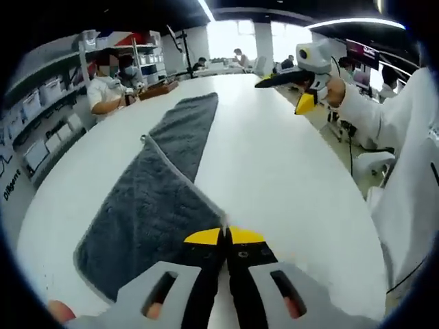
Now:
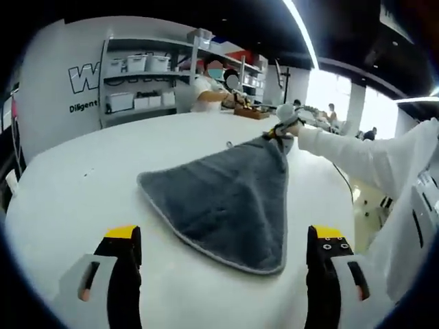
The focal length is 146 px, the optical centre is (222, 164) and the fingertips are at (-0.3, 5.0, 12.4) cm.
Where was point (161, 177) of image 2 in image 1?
[91, 241]
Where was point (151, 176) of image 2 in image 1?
[83, 247]
